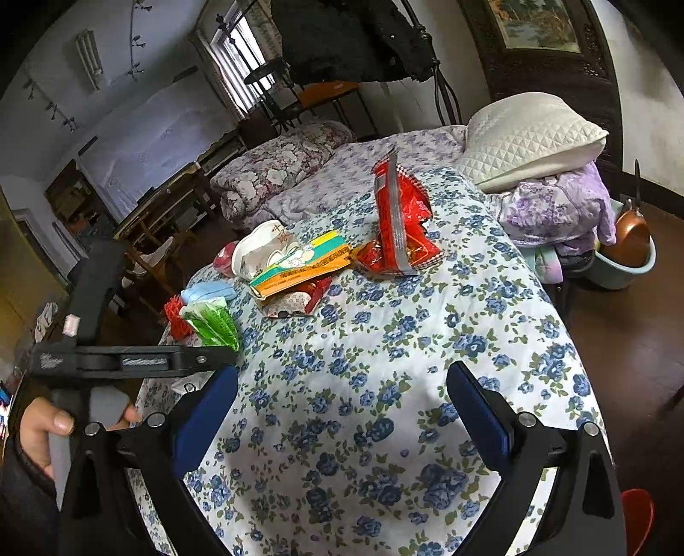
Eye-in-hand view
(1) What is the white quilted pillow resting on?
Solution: The white quilted pillow is on top of folded purple floral fabric.
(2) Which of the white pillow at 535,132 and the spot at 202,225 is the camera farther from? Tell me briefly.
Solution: The spot at 202,225 is the farther one.
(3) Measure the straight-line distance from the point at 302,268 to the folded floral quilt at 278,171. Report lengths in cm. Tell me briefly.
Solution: Approximately 114.2 cm.
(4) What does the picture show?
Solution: A gripper is held over a bed with a blue floral sheet, with several colourful packages and crumpled items on it, in a cluttered room.
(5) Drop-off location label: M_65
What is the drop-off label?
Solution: M_65
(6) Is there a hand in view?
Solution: Yes, part of a hand is visible at the left edge.
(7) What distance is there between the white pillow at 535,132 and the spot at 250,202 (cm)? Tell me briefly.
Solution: About 115.5 cm apart.
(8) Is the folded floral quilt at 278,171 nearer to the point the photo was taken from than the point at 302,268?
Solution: no
